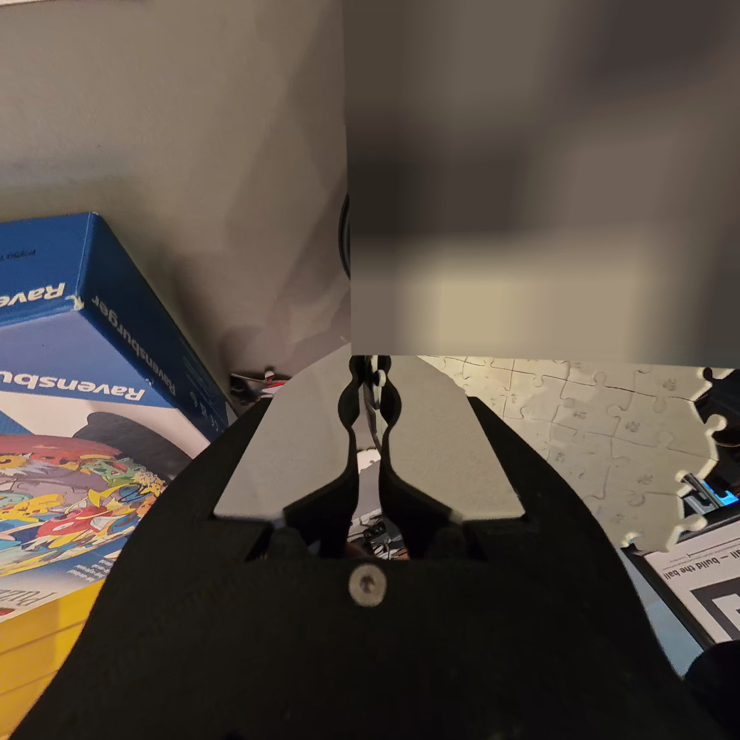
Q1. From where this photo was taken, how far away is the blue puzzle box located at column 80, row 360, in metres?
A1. 0.083

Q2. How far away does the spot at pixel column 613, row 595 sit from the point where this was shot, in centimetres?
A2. 5.1

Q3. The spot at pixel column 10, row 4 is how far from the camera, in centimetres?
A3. 6.7

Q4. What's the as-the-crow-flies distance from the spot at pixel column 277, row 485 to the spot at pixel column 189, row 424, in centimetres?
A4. 7.2

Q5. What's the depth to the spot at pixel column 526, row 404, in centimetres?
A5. 17.7

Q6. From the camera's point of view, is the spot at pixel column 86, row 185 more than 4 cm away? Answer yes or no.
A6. yes

